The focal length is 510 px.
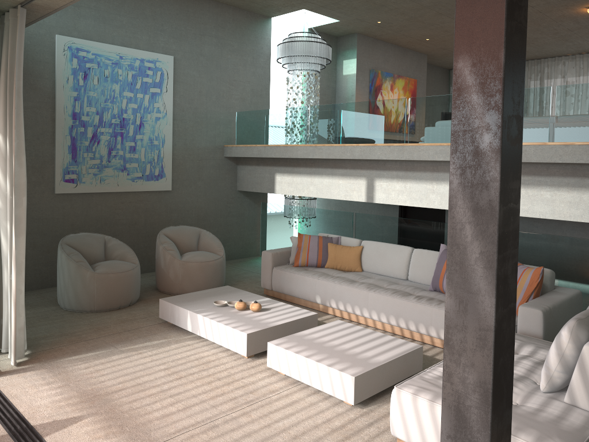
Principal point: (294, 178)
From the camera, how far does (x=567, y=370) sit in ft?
9.72

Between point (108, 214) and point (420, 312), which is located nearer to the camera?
point (420, 312)

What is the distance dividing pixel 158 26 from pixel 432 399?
651 cm

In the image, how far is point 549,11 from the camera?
840 centimetres

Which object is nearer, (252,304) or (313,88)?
(252,304)

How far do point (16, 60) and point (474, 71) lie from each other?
3.98 metres

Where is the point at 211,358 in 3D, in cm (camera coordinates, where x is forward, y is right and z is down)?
(441, -72, 157)

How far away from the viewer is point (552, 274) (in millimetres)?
4822

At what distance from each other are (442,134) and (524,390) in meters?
3.40

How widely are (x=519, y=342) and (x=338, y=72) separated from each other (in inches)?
295

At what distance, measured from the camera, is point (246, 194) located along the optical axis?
892cm

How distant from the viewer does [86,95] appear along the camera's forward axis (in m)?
6.84

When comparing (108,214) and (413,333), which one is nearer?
(413,333)

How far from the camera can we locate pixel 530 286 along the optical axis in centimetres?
449

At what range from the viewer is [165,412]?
3.46m

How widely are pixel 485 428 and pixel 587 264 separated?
502cm

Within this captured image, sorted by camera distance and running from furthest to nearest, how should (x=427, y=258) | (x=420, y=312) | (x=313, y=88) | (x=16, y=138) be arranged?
(x=313, y=88), (x=427, y=258), (x=420, y=312), (x=16, y=138)

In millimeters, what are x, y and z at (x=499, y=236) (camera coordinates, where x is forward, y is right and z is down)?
(1145, 462, 130)

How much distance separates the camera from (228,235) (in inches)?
342

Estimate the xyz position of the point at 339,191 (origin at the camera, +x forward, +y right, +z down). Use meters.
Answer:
(7.15, 0.63, 0.18)

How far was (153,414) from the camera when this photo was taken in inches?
135

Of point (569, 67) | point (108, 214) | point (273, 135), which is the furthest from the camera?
point (569, 67)

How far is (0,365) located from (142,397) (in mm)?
1413
